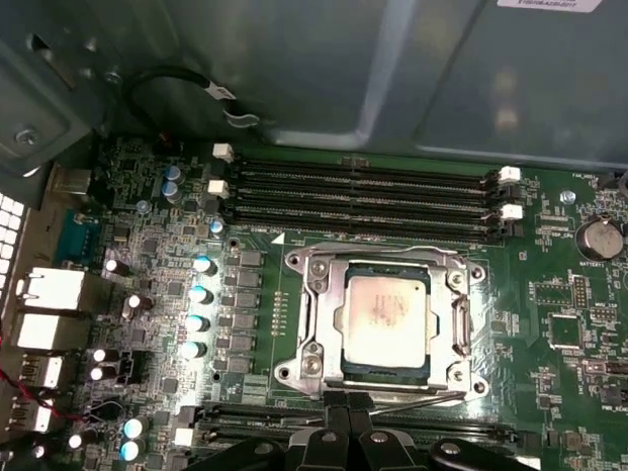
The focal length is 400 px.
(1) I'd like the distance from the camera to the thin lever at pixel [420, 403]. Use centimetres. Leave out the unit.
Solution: 18.7
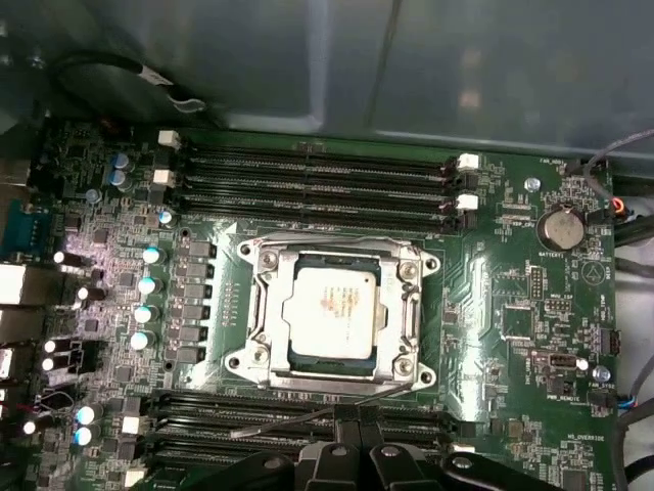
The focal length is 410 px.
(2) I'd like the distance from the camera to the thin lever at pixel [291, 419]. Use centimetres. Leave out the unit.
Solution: 19.2
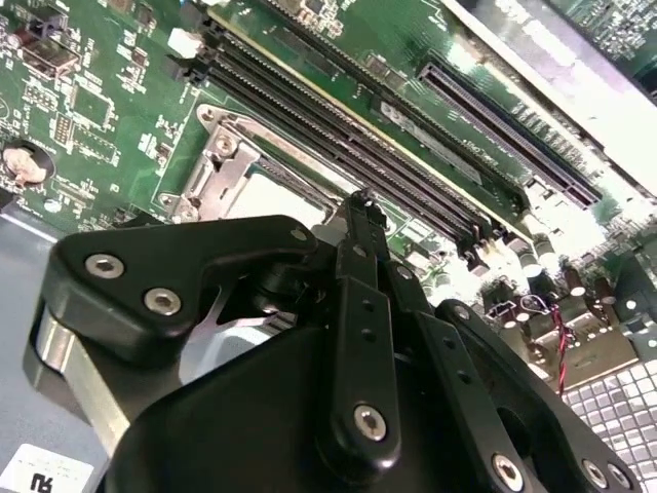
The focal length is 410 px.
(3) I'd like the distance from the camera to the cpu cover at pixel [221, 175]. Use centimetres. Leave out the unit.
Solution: 18.1
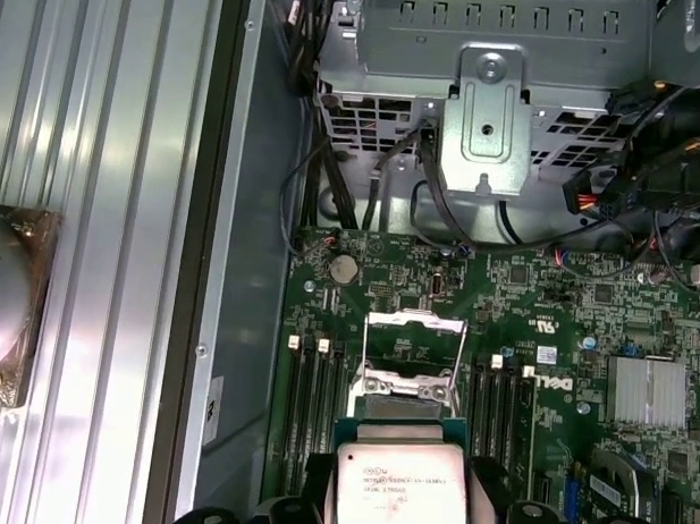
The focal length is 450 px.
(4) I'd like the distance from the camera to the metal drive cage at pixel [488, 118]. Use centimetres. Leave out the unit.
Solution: 24.7
